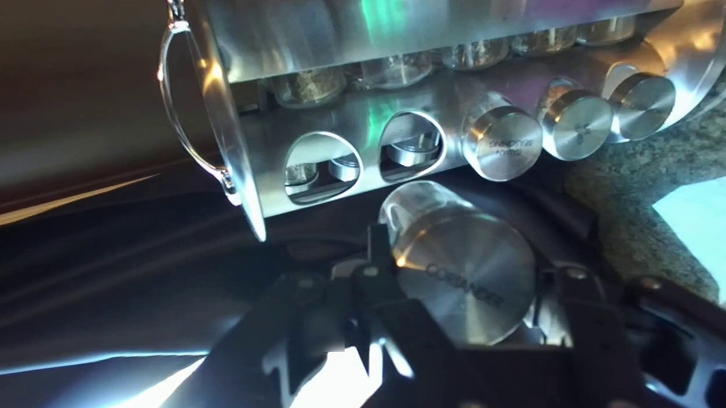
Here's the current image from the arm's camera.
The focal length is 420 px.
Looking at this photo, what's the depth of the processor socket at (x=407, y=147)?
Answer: processor socket not found
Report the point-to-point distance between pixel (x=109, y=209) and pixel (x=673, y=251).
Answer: 565 mm
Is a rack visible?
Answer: yes
